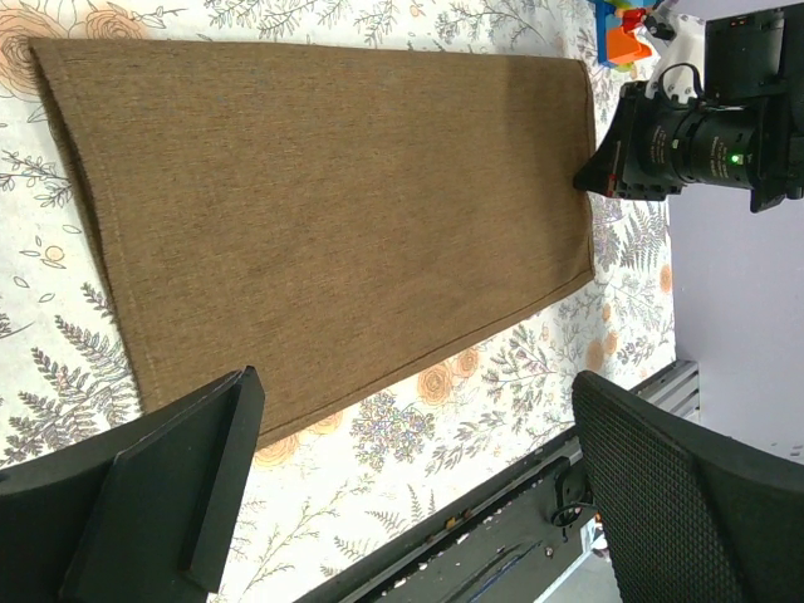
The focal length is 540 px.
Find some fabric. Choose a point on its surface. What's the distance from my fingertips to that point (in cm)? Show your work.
Where the fingertips would meet: at (413, 375), depth ≈ 14.9 cm
Fabric: at (376, 219), depth ≈ 39.1 cm
Ahead = object depth - fingertip depth = 39.1 - 14.9 = 24.2 cm
Right of the fingertips ≈ -3.0 cm
Down from the fingertips ≈ -8.2 cm
Distance = √(ahead² + right² + down²) = √(24.2² + (-3.0)² + (-8.2)²) = 25.7 cm
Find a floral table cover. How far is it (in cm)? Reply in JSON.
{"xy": [9, 383], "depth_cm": 24.7}
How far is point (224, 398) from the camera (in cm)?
12.1
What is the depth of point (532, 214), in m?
0.525
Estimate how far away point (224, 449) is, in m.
0.121
